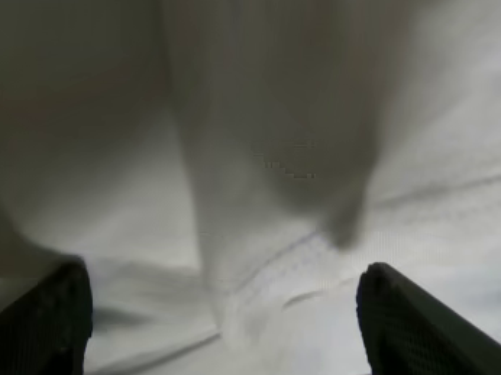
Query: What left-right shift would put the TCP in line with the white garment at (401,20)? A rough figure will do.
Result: Right: 4 centimeters
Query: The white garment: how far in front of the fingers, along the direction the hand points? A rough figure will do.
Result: ~2 centimeters
